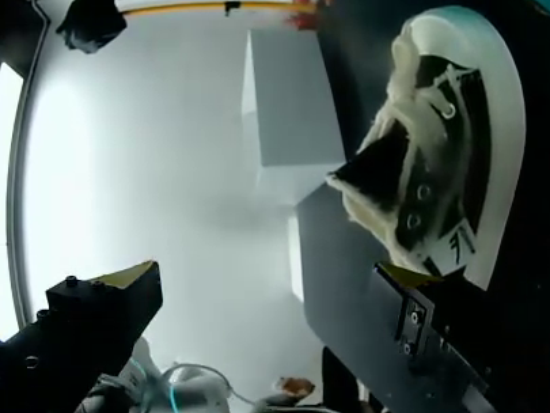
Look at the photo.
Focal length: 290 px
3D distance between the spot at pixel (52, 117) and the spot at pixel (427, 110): 2293mm
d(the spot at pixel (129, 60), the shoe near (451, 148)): 2173mm
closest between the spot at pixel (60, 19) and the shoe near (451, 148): the shoe near (451, 148)
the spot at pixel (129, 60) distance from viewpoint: 1689mm
